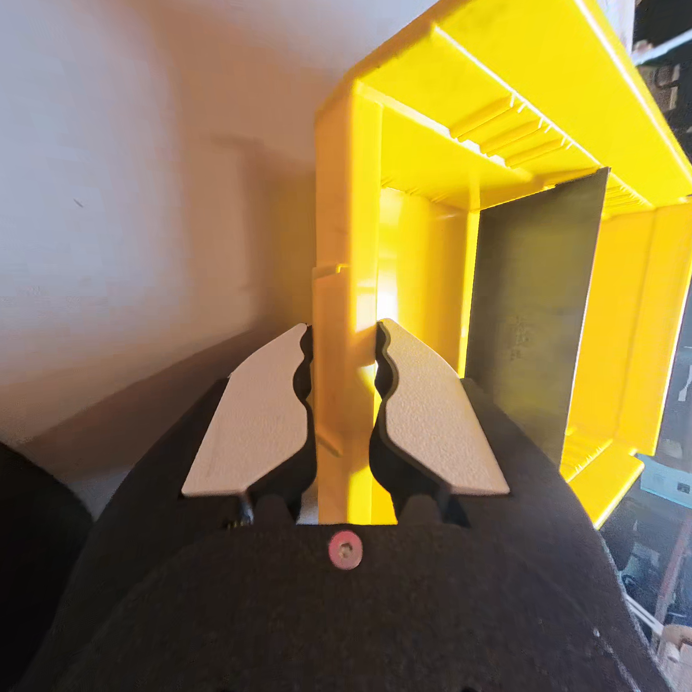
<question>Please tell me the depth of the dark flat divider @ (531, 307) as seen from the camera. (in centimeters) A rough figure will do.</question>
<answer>Approximately 20 cm.</answer>
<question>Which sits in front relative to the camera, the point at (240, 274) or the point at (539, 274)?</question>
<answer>That's the point at (240, 274).</answer>
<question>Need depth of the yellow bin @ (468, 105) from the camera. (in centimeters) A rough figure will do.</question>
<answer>11 cm, roughly.</answer>
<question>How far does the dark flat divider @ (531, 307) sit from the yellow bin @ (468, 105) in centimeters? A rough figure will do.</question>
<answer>About 13 cm.</answer>
